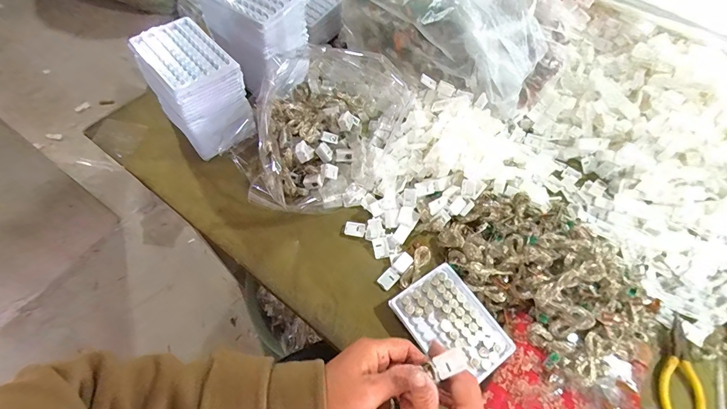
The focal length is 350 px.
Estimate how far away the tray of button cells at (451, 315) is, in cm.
42.8
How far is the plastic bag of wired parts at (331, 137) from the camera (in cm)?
53.6
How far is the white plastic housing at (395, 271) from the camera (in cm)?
46.5
